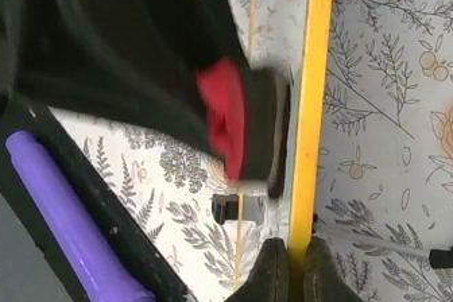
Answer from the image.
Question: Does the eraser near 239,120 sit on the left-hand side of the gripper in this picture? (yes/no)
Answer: yes

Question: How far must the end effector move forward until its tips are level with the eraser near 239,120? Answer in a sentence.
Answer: Only counting the approach direction, the eraser near 239,120 is forward of the fingertip plane by 3.0 centimeters.

